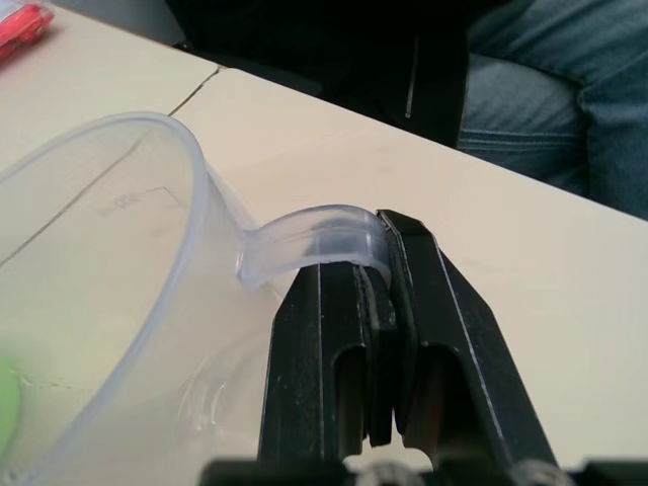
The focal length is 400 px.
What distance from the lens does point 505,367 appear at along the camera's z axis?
0.06 meters

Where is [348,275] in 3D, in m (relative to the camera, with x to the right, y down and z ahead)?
(0.004, 0.006, 0.069)

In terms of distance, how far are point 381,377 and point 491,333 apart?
0.02 metres

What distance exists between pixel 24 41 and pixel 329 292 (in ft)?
1.79

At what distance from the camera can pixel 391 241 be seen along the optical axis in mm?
76

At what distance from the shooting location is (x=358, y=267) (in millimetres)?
72

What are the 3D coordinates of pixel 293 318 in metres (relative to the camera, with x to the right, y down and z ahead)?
(-0.005, 0.013, 0.064)

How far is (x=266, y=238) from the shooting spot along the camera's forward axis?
0.08 m

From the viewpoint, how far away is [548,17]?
1.468 feet

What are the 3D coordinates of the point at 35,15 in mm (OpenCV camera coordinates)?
(-314, -244, 428)

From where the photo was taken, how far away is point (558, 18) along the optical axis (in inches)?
17.47

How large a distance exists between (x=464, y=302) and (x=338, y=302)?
20 millimetres

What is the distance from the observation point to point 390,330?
0.06 m

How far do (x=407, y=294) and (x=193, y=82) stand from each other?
33.7cm

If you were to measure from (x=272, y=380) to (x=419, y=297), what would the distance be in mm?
26

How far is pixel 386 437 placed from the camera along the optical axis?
2.64 inches

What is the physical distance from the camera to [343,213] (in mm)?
81
